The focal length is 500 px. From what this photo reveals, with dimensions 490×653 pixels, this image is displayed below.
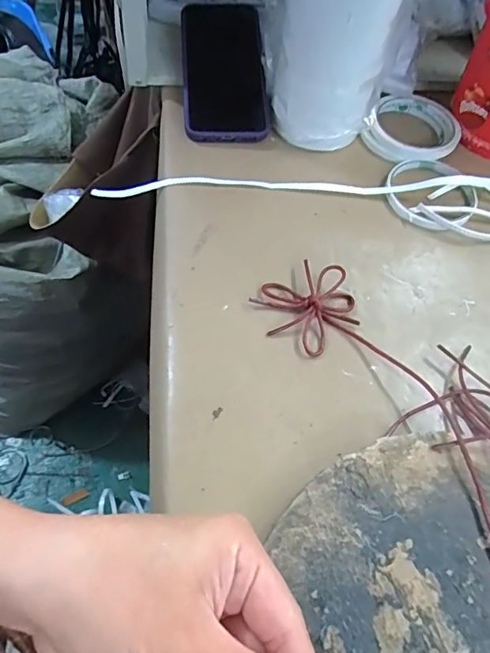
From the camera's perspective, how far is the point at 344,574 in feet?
0.907

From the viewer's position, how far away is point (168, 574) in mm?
175

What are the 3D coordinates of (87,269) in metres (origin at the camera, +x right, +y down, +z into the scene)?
(-0.231, -0.084, 0.738)

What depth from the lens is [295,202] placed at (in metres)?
0.429

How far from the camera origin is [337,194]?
1.444ft

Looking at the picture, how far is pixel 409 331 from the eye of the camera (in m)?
0.377

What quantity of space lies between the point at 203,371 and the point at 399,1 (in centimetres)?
30.8

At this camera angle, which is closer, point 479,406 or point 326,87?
point 479,406

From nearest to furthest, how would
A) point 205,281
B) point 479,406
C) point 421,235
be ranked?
1. point 479,406
2. point 205,281
3. point 421,235

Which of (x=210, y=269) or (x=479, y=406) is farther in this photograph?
(x=210, y=269)

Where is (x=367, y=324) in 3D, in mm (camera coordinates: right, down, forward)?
(91, -1, 375)

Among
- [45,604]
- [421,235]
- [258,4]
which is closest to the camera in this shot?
[45,604]

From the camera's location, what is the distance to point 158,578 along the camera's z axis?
6.84 inches

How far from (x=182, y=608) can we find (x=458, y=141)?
17.95 inches

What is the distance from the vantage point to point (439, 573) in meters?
0.281

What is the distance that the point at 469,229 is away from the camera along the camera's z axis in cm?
43.4

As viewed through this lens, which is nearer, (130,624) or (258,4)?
(130,624)

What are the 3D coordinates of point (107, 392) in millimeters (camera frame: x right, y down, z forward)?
(-286, 137, 1043)

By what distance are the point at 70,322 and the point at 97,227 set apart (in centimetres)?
21.6

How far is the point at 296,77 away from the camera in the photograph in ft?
1.358

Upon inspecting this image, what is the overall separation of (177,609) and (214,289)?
0.243 metres

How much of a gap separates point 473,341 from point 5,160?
720 millimetres

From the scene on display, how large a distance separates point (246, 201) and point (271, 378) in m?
0.162
